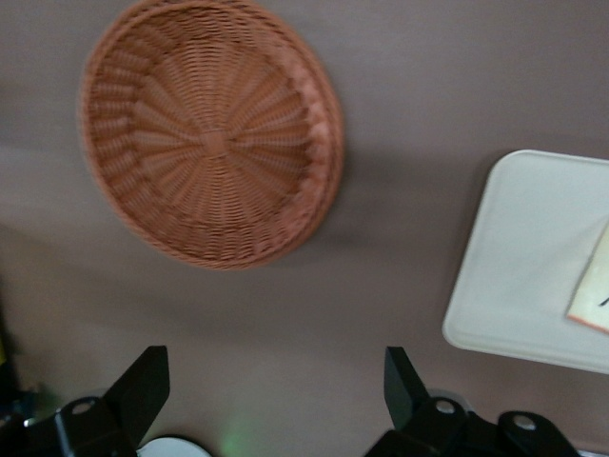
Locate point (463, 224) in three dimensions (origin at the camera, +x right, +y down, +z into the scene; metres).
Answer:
(0.189, -0.011, 0.444)

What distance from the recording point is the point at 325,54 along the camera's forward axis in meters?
0.395

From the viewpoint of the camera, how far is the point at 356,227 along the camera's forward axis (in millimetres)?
463

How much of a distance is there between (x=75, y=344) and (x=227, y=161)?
0.424 metres

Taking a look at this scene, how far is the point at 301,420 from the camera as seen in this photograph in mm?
597

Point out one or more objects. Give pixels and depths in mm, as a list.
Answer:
- tray (533, 256): 445 mm

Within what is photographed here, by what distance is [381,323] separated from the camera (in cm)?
51.0

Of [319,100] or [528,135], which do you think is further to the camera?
[528,135]

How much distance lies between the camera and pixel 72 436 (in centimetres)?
9.3

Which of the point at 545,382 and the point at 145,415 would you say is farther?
the point at 545,382

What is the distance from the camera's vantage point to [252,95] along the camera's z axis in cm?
40.9

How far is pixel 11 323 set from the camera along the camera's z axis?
0.603 meters

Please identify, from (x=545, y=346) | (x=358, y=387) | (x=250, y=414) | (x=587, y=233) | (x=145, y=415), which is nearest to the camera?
(x=145, y=415)

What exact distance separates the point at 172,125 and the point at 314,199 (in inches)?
7.52

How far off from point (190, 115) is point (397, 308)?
35.7cm

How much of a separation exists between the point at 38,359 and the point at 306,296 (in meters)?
0.490

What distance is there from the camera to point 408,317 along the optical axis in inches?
19.72

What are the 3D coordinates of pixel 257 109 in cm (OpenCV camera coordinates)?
(-5.6, -14.0, 41.3)
